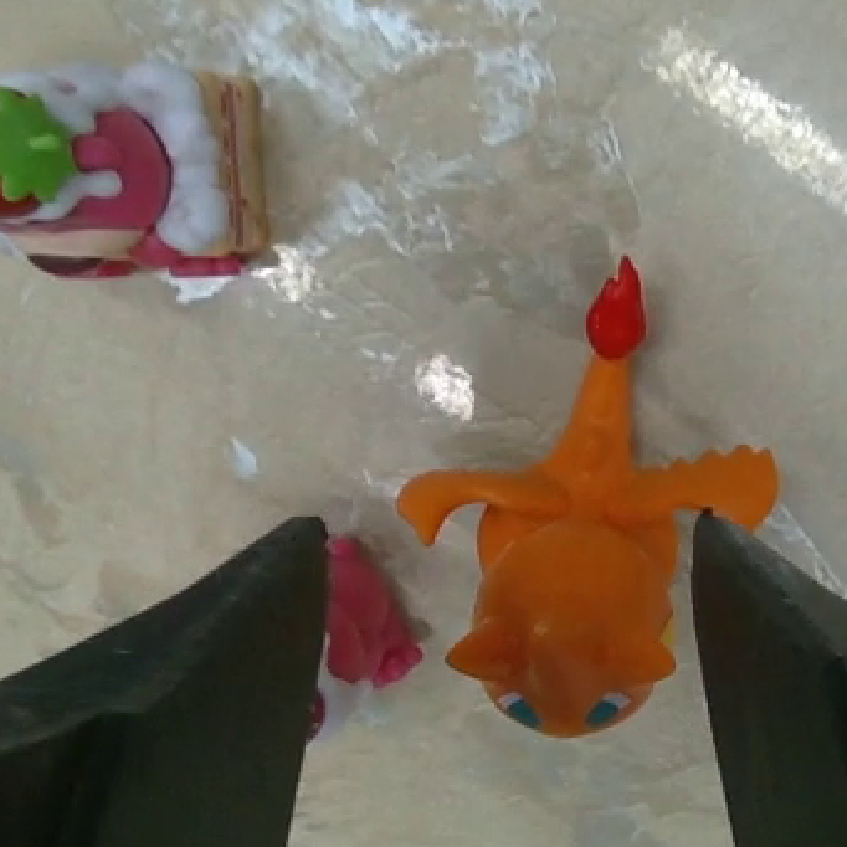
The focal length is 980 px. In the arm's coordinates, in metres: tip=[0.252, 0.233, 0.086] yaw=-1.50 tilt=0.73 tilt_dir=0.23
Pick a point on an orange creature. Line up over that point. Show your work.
Orange creature: at (570, 642)
Where the gripper would land: (544, 460)
Offset right in the image: about 0.009 m
Offset up in the image: about -0.023 m
Image right, in the arm's axes = (cos(yaw), sin(yaw)) = (cos(-1.50), sin(-1.50)) = (0.071, -0.997)
Image up, in the arm's axes = (-sin(yaw), cos(yaw)) = (0.997, 0.071)
Move = offset right * image right + offset up * image up = 0.009 * (0.071, -0.997) + (-0.023) * (0.997, 0.071) = (-0.022, -0.011) m
New position = tip + move = (0.252, 0.233) + (-0.022, -0.011) = (0.230, 0.222) m
Distance to move = sqrt((-0.022)^2 + (-0.011)^2) = 0.025 m
Lined up before moving (within 0.02 m)? 0.025 >= 0.02, so no
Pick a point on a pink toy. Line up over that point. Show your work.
Pink toy: at (371, 647)
Where the gripper would land: (544, 460)
Offset right in the image: about -0.037 m
Offset up in the image: about -0.040 m
Image right, in the arm's axes = (cos(yaw), sin(yaw)) = (cos(-1.50), sin(-1.50)) = (0.071, -0.997)
Image up, in the arm's axes = (-sin(yaw), cos(yaw)) = (0.997, 0.071)
Move = offset right * image right + offset up * image up = -0.037 * (0.071, -0.997) + (-0.040) * (0.997, 0.071) = (-0.043, 0.034) m
New position = tip + move = (0.252, 0.233) + (-0.043, 0.034) = (0.209, 0.267) m
Distance to move = sqrt((-0.043)^2 + 0.034^2) = 0.055 m
Lined up before moving (within 0.02 m)? 0.055 >= 0.02, so no
